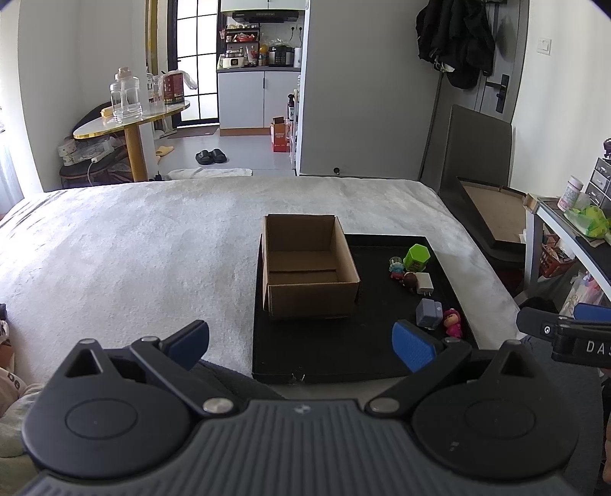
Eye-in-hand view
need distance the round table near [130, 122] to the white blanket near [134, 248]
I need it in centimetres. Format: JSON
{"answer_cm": 51.9}
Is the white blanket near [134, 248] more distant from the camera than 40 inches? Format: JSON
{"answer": false}
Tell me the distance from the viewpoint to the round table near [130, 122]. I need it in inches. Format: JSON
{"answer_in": 31.3}
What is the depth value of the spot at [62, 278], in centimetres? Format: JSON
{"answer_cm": 52.1}
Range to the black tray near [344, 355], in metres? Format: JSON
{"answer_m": 0.446}
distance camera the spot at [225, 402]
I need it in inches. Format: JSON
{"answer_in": 2.4}
